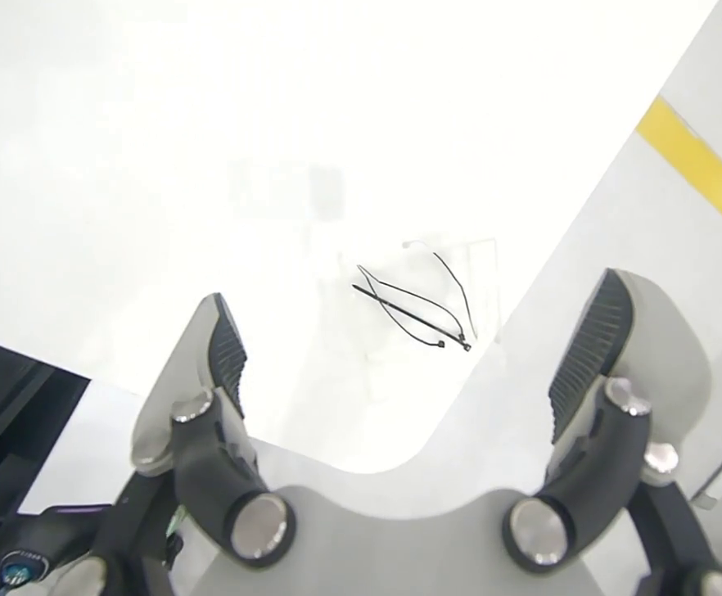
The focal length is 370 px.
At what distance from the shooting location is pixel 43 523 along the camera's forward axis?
2.150 feet

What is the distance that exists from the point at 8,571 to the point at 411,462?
84.0cm

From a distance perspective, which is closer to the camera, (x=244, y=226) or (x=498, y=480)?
(x=244, y=226)

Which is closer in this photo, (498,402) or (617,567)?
(498,402)

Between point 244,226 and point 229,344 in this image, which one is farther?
point 244,226

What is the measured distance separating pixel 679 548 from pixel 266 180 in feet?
0.777

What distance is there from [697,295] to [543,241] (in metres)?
1.151

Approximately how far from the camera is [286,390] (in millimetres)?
277

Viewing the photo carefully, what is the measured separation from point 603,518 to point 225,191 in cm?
23.6

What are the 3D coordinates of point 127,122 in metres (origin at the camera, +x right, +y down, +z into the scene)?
(-0.131, -0.102, 0.218)

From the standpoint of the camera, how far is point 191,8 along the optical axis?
20.1 cm

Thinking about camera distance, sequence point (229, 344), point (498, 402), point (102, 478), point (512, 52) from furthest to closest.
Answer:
1. point (498, 402)
2. point (102, 478)
3. point (512, 52)
4. point (229, 344)

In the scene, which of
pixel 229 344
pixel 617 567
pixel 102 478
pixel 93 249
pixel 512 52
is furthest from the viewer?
pixel 617 567

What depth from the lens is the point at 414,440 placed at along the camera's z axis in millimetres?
299

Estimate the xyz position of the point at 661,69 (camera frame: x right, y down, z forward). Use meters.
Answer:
(0.210, -0.160, 0.220)

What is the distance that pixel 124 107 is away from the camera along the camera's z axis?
215 mm

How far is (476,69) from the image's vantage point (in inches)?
8.50

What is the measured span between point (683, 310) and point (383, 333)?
1.217 metres

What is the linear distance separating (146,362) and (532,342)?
1.001 metres

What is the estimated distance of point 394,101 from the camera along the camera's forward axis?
22.0 cm

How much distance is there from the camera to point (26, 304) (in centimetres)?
24.7

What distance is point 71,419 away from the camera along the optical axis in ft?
1.962

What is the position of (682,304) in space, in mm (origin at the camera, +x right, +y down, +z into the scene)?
(975, 20, 1000)
